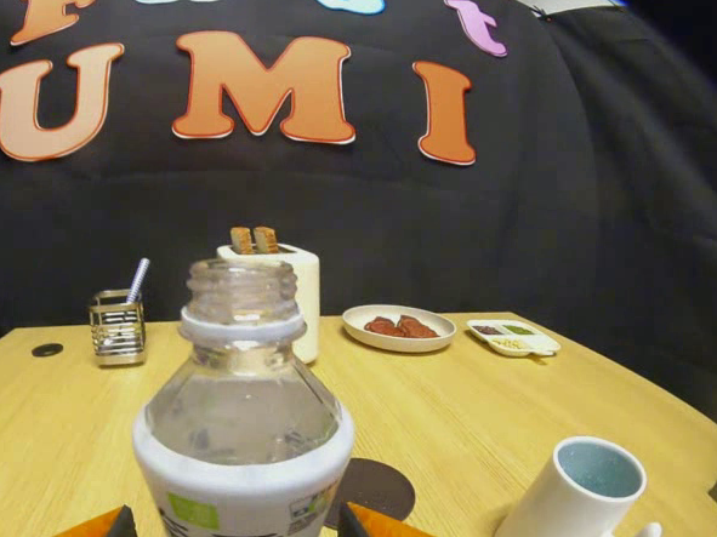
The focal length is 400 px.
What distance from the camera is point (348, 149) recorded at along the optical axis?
30.96 inches

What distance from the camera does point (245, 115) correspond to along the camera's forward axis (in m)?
0.691

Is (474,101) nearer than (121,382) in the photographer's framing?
No

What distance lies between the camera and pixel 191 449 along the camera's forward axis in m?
0.084

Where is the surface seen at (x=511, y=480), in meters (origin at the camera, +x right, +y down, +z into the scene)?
(0.174, 0.224, 0.330)

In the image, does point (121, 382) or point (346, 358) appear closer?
point (121, 382)

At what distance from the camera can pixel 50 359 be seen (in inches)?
16.40

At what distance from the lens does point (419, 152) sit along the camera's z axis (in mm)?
855

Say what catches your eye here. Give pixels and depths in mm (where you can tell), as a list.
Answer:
- clear uncapped bottle (242, 469)
- small dish (513, 337): 709 mm
- white toaster (296, 281)
- dark round coaster (379, 490): 295 mm
- white cup (573, 506)
- metal holder (118, 326): 452 mm

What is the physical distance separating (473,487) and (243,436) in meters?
0.326

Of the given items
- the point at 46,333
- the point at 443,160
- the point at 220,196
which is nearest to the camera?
the point at 46,333

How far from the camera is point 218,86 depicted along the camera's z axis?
0.665m

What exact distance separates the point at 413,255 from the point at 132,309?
0.594 meters

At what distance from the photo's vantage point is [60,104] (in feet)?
1.822

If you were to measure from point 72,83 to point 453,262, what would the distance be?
92.1 cm

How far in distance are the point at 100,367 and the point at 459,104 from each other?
983 mm

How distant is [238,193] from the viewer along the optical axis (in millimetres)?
708

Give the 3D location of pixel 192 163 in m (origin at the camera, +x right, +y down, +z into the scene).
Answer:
(-0.284, -0.235, 0.667)
